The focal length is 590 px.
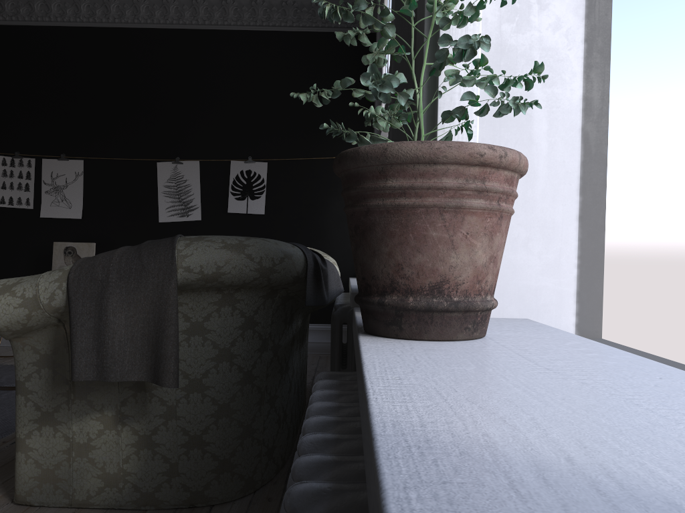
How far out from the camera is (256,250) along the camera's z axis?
2334mm

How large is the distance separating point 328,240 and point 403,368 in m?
5.74

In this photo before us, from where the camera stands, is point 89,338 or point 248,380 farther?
point 248,380

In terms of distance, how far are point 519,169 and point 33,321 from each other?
193 centimetres

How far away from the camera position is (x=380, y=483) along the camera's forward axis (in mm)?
382

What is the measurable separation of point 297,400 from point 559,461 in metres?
3.11

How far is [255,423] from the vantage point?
8.61ft

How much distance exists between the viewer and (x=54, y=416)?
2.42 metres

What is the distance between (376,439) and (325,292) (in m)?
2.27

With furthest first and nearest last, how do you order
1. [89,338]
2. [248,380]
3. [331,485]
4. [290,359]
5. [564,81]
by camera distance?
1. [290,359]
2. [248,380]
3. [89,338]
4. [564,81]
5. [331,485]

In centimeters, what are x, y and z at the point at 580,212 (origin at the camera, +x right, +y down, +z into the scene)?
(61, -14, 152)

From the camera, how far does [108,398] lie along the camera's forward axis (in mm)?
2408

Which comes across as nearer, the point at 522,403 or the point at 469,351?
the point at 522,403

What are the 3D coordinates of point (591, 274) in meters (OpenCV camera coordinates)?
(0.64, 0.02, 1.52)

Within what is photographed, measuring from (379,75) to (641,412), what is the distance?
0.66 metres

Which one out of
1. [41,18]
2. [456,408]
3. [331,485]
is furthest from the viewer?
[41,18]

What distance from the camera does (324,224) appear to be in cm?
650

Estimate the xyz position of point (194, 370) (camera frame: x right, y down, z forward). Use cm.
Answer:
(-61, 42, 244)

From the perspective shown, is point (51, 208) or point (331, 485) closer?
point (331, 485)

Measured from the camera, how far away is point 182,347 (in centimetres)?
242

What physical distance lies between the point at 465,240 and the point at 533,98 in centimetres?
68

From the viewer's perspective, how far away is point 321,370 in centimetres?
555

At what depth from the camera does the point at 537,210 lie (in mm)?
1518
